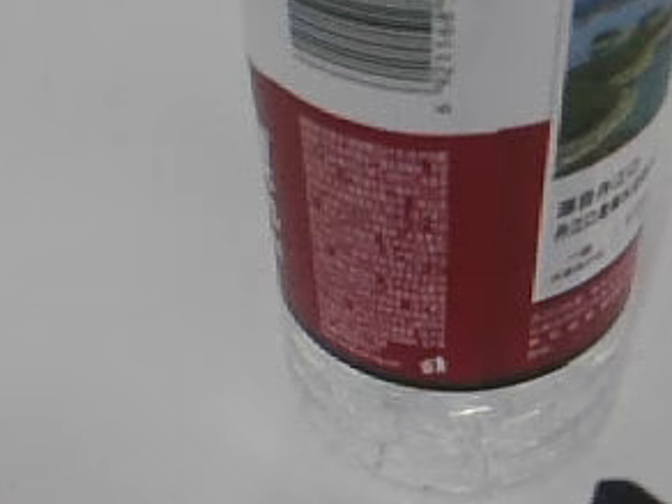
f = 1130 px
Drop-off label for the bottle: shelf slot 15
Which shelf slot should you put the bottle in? Shelf slot 15
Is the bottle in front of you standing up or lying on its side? Standing upright
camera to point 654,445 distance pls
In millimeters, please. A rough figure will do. About 222 millimetres.
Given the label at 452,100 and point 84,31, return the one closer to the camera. The label at 452,100.
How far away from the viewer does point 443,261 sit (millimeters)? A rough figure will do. About 168 millimetres.
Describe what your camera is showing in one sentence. The lower part of a clear plastic bottle with a red and white printed label stands on a plain, pale surface.
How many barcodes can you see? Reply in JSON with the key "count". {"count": 1}
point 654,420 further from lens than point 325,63 Yes.
